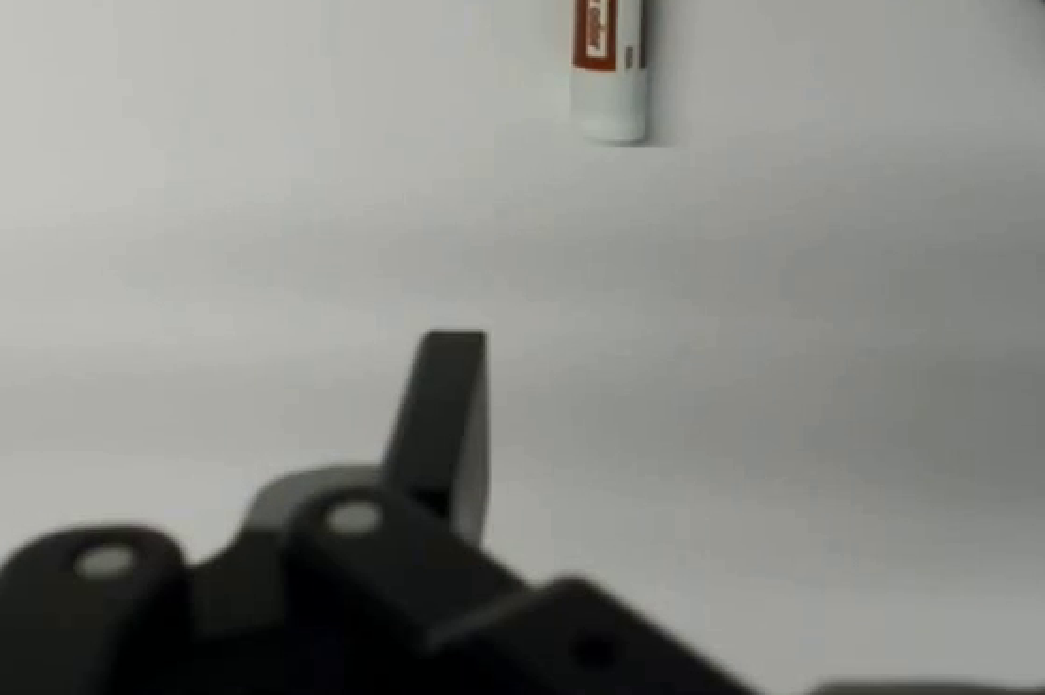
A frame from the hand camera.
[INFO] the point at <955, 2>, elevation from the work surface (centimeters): 0
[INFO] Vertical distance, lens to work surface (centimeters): 33
